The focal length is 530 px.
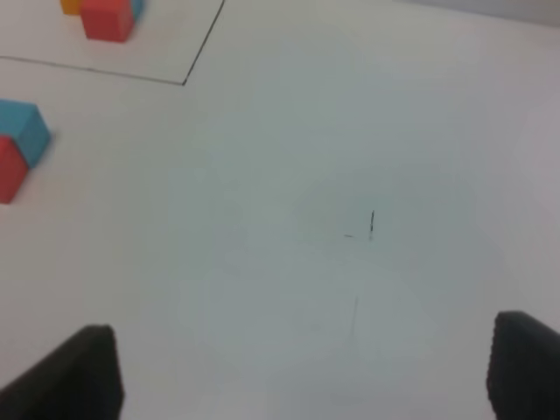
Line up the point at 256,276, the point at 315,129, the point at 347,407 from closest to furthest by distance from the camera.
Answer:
the point at 347,407 < the point at 256,276 < the point at 315,129

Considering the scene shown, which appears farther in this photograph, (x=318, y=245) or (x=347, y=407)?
(x=318, y=245)

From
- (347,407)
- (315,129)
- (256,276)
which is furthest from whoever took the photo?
(315,129)

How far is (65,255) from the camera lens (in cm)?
40.2

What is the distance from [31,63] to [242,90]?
0.211m

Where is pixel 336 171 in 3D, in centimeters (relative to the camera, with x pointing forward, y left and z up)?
(47.6, -4.9, 3.5)

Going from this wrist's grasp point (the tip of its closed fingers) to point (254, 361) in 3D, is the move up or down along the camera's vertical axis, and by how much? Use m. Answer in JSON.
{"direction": "down", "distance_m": 0.073}

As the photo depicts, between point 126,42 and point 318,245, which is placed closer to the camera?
point 318,245

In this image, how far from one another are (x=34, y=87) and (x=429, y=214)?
1.266 ft

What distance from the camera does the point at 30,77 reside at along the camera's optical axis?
521 mm

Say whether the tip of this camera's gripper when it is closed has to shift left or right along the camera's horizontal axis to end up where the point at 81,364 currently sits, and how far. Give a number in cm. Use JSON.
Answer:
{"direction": "left", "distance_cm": 3.9}

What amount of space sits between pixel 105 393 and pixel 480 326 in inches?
13.31

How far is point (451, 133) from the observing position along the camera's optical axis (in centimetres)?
51.8

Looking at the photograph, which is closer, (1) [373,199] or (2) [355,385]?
(2) [355,385]

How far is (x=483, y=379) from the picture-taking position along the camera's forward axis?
0.368m

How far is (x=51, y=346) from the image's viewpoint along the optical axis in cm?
35.9

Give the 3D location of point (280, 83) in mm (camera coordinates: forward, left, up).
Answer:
(544, 2, 130)

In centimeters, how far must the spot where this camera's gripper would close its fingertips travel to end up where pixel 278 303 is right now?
27.3

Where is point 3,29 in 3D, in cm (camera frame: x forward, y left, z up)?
(56.3, 29.2, 19.0)

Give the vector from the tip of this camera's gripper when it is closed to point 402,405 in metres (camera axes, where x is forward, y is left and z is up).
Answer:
(0.231, -0.077, -0.098)

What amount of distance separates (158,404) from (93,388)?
0.255 m

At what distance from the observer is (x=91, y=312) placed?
375 millimetres

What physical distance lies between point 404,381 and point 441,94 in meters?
0.313

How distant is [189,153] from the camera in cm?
47.5

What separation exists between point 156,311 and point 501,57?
0.469m

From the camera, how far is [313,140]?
497 mm

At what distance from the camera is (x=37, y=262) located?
397 mm
